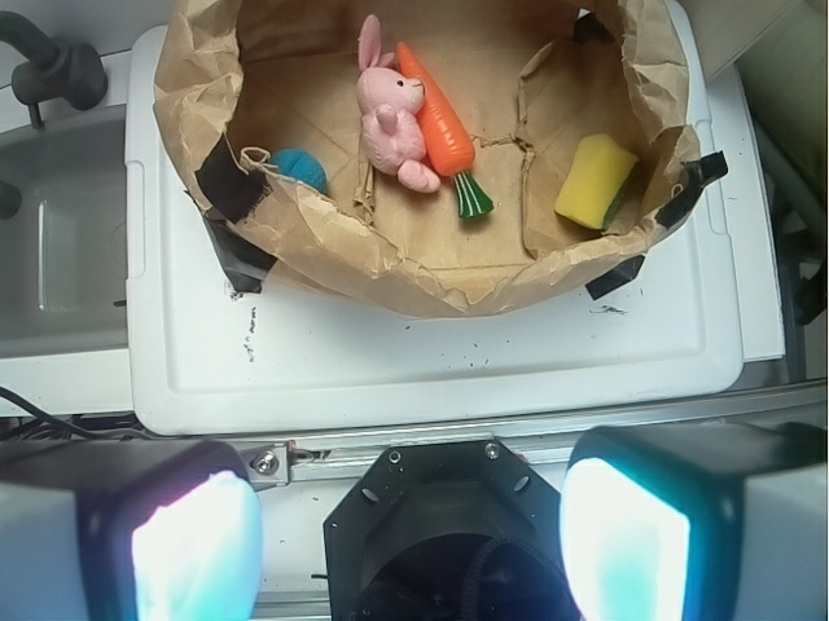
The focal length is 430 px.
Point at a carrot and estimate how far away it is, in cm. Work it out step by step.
Pixel: (439, 131)
Edge pixels: (423, 65), (472, 218)
Span in pixels = √((472 - 423)² + (218 - 65)²) = 161 px
Physical span ≈ 10.6 cm
Distance from the camera = focal length · physical span / span in pixels = 430 · 10.6 / 161 = 28.3 cm
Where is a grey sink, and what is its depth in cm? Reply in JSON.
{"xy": [65, 246], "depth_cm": 34.8}
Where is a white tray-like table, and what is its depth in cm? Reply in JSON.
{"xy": [428, 362], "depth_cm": 28.0}
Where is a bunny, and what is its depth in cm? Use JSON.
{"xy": [389, 111], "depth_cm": 23.6}
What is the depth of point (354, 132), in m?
0.28
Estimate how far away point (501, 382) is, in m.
0.28
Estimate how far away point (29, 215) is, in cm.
34.5
